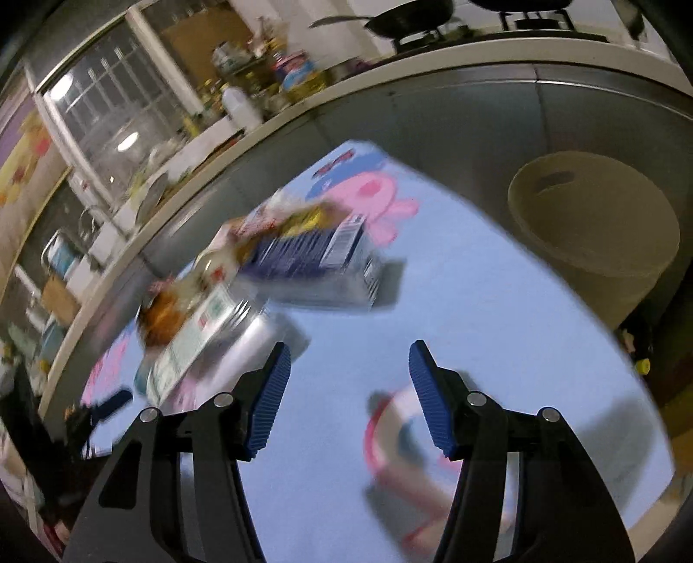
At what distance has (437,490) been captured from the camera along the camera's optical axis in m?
0.103

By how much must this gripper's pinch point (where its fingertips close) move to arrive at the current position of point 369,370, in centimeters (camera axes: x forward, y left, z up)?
(3.7, -1.3, -2.0)

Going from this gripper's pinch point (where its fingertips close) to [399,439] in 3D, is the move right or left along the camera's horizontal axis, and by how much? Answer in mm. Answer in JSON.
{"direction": "right", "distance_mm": 28}

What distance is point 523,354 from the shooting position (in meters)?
0.122

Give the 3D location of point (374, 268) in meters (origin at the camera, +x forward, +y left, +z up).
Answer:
(0.194, -0.019, 0.012)

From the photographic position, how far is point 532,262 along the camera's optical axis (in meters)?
0.148

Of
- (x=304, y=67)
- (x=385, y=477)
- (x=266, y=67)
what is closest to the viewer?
(x=385, y=477)

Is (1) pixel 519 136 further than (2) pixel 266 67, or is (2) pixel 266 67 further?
(2) pixel 266 67

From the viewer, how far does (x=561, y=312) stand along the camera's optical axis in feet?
0.392

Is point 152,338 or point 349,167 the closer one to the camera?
point 152,338

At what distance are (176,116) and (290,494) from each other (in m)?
1.610

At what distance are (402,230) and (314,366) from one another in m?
0.137

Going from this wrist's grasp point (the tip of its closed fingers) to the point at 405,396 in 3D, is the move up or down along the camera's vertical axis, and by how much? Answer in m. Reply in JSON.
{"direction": "down", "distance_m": 0.030}

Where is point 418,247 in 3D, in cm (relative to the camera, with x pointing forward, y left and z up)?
(20.9, -5.7, 3.0)

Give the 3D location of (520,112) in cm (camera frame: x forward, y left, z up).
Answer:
(32.9, -31.1, 30.9)

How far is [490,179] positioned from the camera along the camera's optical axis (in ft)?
1.675

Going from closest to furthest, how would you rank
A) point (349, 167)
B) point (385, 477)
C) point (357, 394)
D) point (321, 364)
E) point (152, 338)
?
1. point (385, 477)
2. point (357, 394)
3. point (321, 364)
4. point (152, 338)
5. point (349, 167)

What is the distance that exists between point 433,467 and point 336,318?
130mm

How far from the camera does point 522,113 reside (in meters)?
0.328

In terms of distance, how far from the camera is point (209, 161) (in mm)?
732

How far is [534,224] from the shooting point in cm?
23.9

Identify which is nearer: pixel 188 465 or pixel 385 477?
pixel 385 477

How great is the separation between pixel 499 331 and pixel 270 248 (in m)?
0.185

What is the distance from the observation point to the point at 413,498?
105 mm

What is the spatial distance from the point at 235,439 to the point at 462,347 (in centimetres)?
13.0

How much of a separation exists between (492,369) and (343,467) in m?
0.105

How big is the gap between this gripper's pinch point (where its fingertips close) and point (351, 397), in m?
0.048
